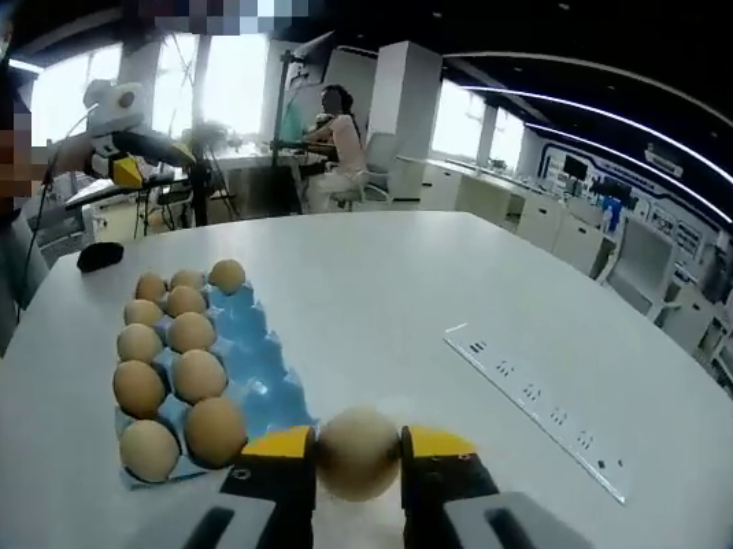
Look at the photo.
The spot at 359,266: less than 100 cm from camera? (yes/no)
Yes.
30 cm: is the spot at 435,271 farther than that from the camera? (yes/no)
Yes.
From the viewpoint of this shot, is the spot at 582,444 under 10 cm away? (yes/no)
No.
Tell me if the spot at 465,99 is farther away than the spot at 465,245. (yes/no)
Yes.
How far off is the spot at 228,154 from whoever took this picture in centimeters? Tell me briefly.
I'd say 191.3 cm.
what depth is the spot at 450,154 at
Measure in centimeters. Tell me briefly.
528.6 cm, roughly.
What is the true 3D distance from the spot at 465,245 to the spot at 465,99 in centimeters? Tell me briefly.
I get 586.9 cm.
